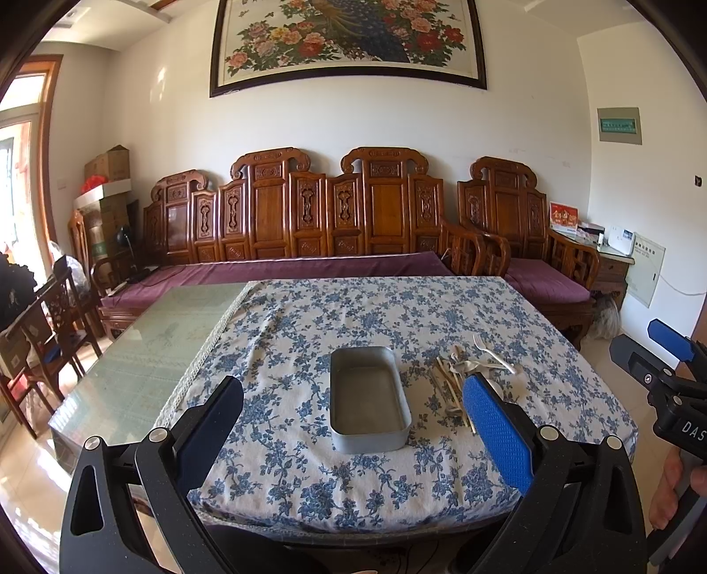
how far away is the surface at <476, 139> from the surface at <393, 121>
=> 55.6 centimeters
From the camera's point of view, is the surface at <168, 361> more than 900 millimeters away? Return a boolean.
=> False
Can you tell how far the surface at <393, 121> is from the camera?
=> 138.2 centimeters
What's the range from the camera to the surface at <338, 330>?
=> 68.6 centimeters
